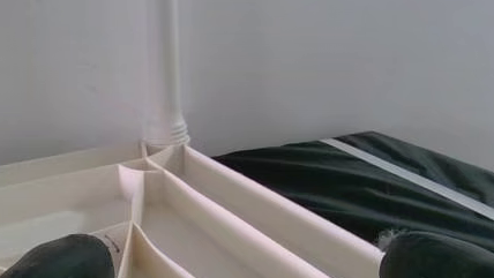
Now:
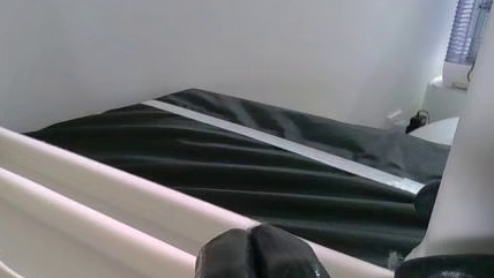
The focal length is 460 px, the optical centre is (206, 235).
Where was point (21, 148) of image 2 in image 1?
[213, 175]
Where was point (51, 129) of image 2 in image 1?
[235, 158]
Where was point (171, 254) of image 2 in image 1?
out of view
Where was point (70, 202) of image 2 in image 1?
[276, 246]
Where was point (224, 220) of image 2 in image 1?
out of view
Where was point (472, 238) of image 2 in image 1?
out of view
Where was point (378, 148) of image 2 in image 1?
out of view
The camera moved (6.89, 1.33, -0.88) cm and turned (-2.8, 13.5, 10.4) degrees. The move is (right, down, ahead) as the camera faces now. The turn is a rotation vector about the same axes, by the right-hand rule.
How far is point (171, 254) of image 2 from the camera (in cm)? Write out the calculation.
Same point in image 1: out of view, so can't triangulate
Estimated depth ≈ 27.4 cm
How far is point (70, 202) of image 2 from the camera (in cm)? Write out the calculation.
Same point in image 1: (276, 246)
Lens distortion: small
With the camera's turn undone = (276, 246) rotated by (2.8, -13.5, -10.4) degrees = (166, 221)
Parallax in x = 166 - 70 = 96 px
Pixels from centre = 166 - 206 = -40 px
Depth = (focal length * move right - pixels from centre * move ahead) / parallax = (460 * 6.89 - (-40) * (-0.88)) / 96 = (3169.4 - 35.2) / 96 = 3134.2 / 96 = 32.6 cm
